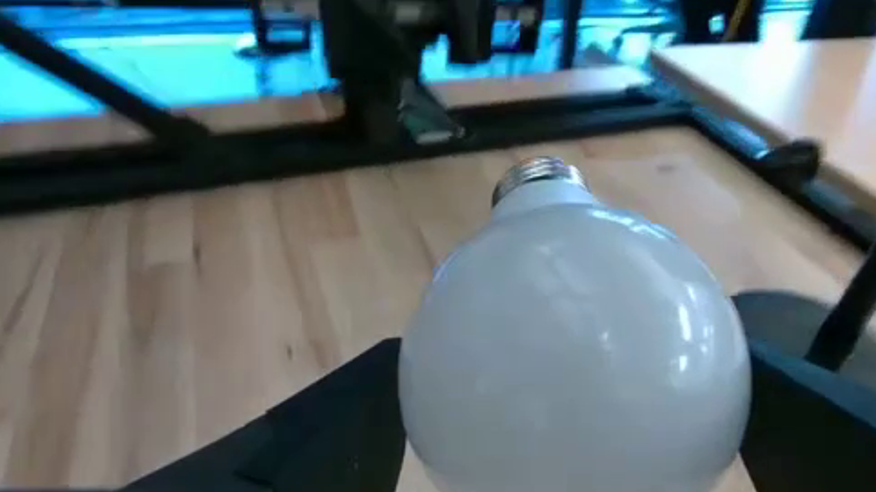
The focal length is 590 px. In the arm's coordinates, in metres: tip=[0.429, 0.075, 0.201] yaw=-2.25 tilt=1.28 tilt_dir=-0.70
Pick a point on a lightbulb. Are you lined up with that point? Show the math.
Lightbulb: at (564, 396)
Where the gripper would land if lowered straight down: (573, 363)
Gap right in the picture ≈ -0.005 m
Gap up in the picture ≈ -0.022 m
Picture right, in the arm's axes = (cos(yaw), sin(yaw)) = (cos(-2.25), sin(-2.25)) = (-0.628, -0.778)
Picture up, in the arm's axes = (-sin(yaw), cos(yaw)) = (0.778, -0.628)
Move = gap right × picture right + gap up × picture up = -0.005 × (-0.628, -0.778) + (-0.022) × (0.778, -0.628) = (-0.014, 0.018) m
Target = tip + move = (0.429, 0.075) + (-0.014, 0.018) = (0.415, 0.093) m
Distance to move = √((-0.014)² + 0.018²) = 0.023 m
Lined up (within 0.02 m)? 0.023 ≥ 0.02, so no
